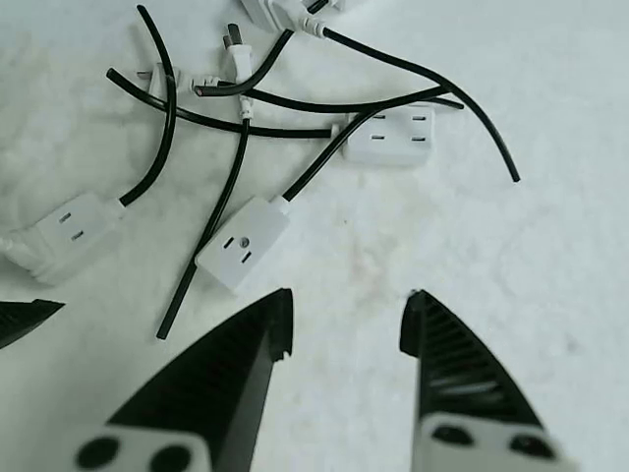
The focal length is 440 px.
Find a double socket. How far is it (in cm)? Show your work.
Pixel: (393, 133)
Opposite edges: (351, 135), (434, 136)
Apparent size = √((434 − 351)² + (136 − 135)²) = 83 px
Physical size ≈ 4.4 cm
Depth = focal length × physical size / apparent size = 440 × 4.4 / 83 = 23.3 cm
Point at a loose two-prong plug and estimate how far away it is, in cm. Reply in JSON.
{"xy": [234, 44], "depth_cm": 25.1}
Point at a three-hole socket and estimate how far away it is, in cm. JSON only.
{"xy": [244, 243], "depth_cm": 22.8}
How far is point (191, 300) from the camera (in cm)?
24.1
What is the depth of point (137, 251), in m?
0.24
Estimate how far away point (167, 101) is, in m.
0.25
